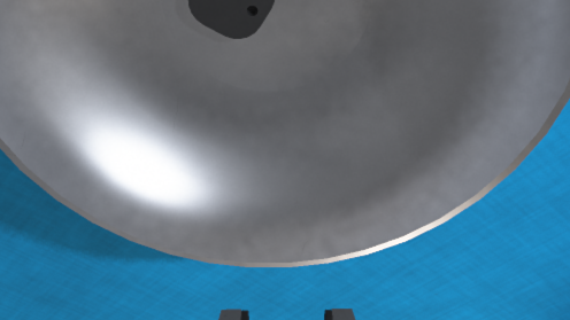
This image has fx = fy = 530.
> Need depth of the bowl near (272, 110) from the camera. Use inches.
8.8 inches
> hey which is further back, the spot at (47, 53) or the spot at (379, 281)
the spot at (379, 281)
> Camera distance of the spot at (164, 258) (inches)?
11.6 inches
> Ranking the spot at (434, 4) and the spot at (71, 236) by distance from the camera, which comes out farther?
the spot at (71, 236)
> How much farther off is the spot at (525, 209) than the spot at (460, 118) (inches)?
2.7 inches
